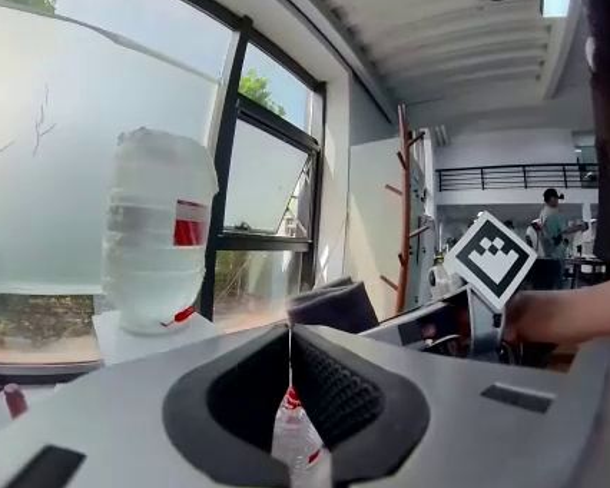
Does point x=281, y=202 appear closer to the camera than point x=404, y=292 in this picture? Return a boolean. False
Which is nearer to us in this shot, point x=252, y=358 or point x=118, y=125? Point x=252, y=358
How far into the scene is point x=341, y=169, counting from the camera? About 165.3 cm
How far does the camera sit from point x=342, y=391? About 7.5 cm
